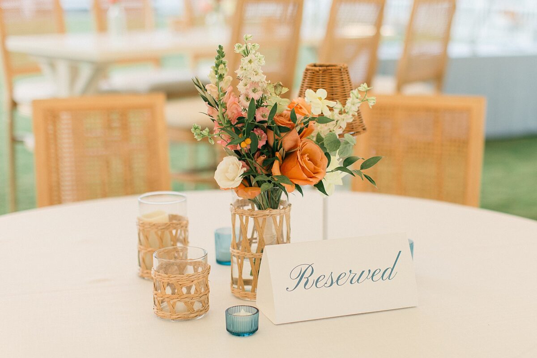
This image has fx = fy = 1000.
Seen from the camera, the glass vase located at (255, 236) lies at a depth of 1.6 metres.
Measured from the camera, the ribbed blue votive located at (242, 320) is 1.4 metres away.
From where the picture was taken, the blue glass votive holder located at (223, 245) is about 1.7 metres away.
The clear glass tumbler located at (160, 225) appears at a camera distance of 1.7 metres.
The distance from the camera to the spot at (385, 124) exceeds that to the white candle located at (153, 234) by 0.8 metres.
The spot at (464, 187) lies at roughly 2.4 metres from the camera.
